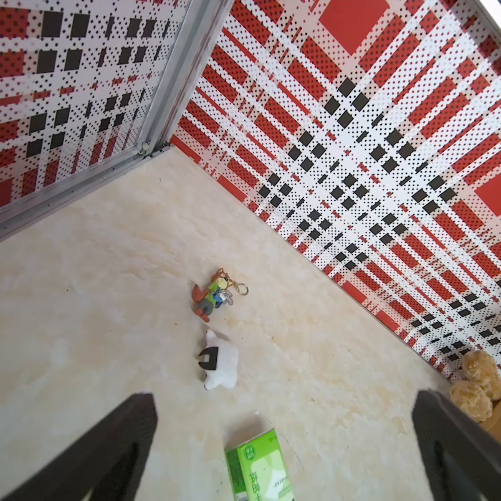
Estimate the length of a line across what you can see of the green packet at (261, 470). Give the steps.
Real size ~ 5.7 cm
Edge pixels: (230, 479), (284, 464)
Size in the image = sqrt((284 - 230)**2 + (479 - 464)**2) = 56 px
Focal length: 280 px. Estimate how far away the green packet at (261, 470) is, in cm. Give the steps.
Distance = focal length * real size / size in the image = 280 * 5.7 / 56 = 28.5 cm
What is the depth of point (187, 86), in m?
0.49
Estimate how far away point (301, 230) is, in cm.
63.0
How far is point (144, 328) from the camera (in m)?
0.32
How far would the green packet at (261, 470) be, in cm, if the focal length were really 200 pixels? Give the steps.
Distance = focal length * real size / size in the image = 200 * 5.7 / 56 = 20.4 cm
